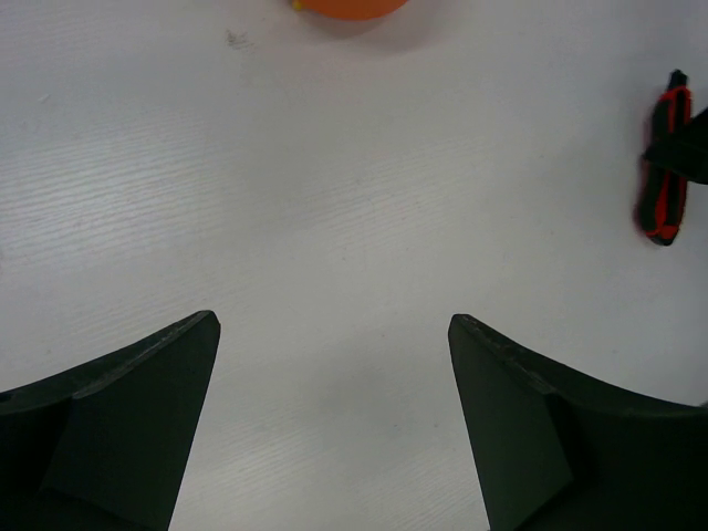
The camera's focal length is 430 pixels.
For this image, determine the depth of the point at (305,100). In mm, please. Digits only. 326
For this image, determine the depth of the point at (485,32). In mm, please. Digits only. 368
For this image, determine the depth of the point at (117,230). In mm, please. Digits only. 290
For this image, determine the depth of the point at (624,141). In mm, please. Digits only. 408
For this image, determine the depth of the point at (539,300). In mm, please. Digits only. 380
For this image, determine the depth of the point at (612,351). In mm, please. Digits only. 401
